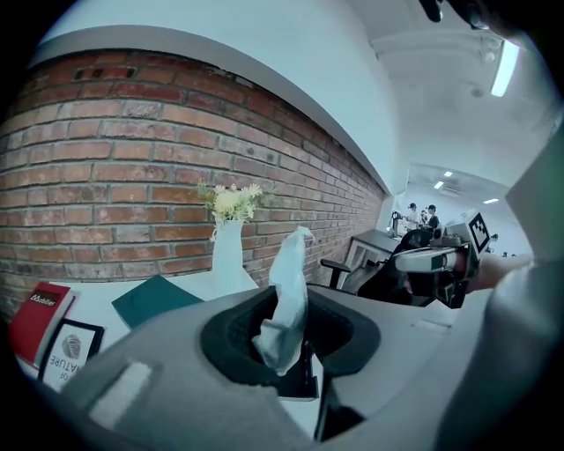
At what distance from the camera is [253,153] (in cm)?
44.1

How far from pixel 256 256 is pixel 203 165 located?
42.1 cm

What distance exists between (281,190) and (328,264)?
2.091 ft

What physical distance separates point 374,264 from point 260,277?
8.305 ft

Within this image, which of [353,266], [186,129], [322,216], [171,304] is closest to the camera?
[171,304]

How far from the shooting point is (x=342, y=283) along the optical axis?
1419 mm

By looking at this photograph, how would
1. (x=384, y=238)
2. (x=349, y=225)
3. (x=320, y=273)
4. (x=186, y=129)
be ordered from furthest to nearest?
(x=384, y=238) → (x=349, y=225) → (x=320, y=273) → (x=186, y=129)

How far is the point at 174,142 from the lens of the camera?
0.904 feet

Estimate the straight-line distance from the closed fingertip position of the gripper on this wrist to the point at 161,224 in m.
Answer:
0.427

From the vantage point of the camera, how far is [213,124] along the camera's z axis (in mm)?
326

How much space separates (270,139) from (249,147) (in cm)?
9.9

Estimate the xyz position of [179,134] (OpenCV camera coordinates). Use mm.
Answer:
(-296, -253, 275)

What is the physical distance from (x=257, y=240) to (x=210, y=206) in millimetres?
292

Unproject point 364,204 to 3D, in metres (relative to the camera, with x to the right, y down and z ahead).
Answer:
(0.909, -0.212, 1.369)

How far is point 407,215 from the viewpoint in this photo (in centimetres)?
329.6

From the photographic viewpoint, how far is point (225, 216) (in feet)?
0.978

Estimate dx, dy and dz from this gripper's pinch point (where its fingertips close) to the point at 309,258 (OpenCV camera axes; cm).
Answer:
(16.8, 19.0, 78.3)

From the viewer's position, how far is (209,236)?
0.423 meters

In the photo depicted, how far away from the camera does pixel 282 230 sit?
645mm

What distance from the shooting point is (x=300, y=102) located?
396 mm

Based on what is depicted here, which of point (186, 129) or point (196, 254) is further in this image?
point (196, 254)

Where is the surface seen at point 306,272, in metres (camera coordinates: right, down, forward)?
(0.158, 0.356, 0.918)

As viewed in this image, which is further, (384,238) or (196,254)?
(384,238)

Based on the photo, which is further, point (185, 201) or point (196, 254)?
point (196, 254)

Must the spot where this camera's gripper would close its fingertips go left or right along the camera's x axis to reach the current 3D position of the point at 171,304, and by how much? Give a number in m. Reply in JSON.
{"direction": "left", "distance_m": 0.255}

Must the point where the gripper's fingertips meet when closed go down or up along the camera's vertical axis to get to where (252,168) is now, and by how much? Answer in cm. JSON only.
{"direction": "up", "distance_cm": 25.4}

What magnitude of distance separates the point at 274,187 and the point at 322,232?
530 mm
